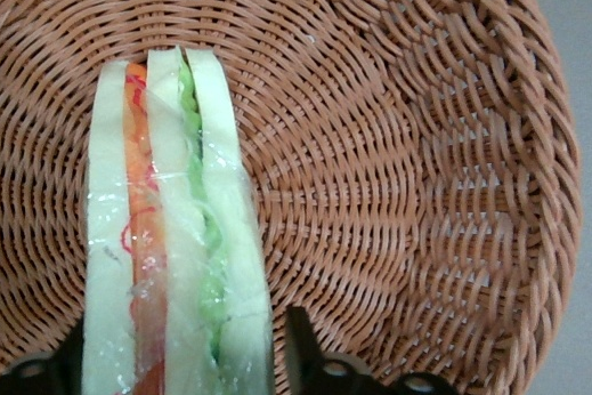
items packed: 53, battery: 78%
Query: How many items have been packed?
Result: 53 items
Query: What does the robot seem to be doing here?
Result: Picking up or placing wrapped food
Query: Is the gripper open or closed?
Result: Open, around the sandwich
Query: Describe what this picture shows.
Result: A sandwich in clear wrap sits between dark gripper fingers over a round brown woven basket.
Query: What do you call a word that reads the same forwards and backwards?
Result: A palindrome
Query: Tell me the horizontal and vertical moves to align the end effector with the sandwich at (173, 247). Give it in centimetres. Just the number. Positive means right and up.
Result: -0.5, +3.8
